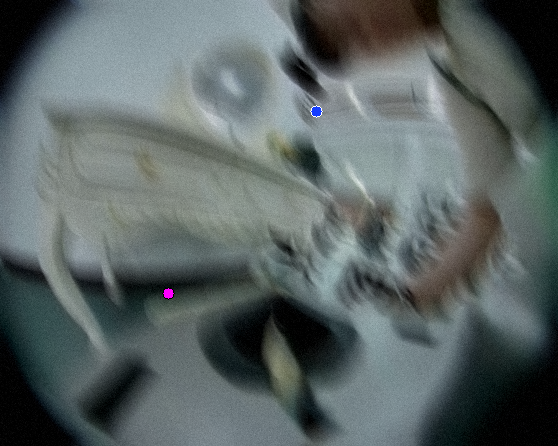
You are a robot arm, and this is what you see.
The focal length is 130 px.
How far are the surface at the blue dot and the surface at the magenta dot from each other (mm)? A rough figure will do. ~4517 mm
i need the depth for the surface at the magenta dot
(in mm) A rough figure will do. Around 576 mm.
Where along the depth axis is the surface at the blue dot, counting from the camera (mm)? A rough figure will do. Maybe 2917 mm.
